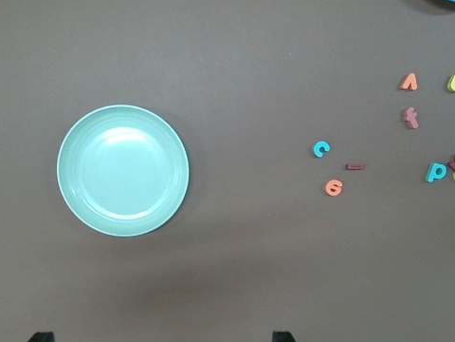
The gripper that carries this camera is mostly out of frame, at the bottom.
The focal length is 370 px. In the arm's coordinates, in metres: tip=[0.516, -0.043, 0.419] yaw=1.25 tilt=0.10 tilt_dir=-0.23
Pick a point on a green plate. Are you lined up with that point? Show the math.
Green plate: at (123, 170)
Going straight down, the gripper lands at: (178, 192)
Offset right in the picture ≈ -0.084 m
Offset up in the picture ≈ 0.034 m
Picture right, in the arm's axes = (cos(yaw), sin(yaw)) = (cos(1.25), sin(1.25)) = (0.315, 0.949)
Picture up, in the arm's axes = (-sin(yaw), cos(yaw)) = (-0.949, 0.315)
Move = offset right × picture right + offset up × picture up = -0.084 × (0.315, 0.949) + 0.034 × (-0.949, 0.315) = (-0.059, -0.069) m
New position = tip + move = (0.516, -0.043) + (-0.059, -0.069) = (0.457, -0.112) m
Distance to move = √((-0.059)² + (-0.069)²) = 0.091 m
Lined up (within 0.02 m)? 0.091 ≥ 0.02, so no
